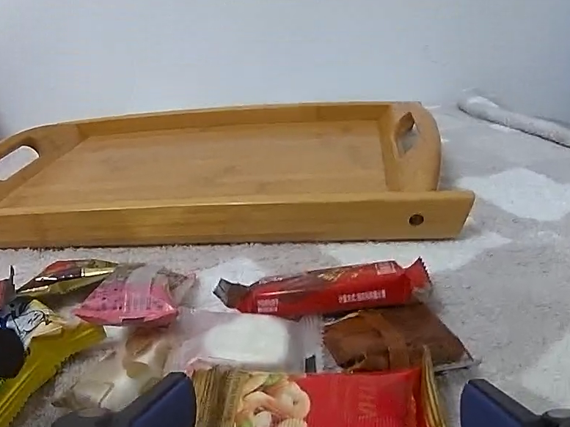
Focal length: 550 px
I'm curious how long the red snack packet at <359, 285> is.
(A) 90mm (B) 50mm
A
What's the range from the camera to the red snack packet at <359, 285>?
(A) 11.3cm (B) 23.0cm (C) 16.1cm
B
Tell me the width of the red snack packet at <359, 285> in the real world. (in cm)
1.9cm
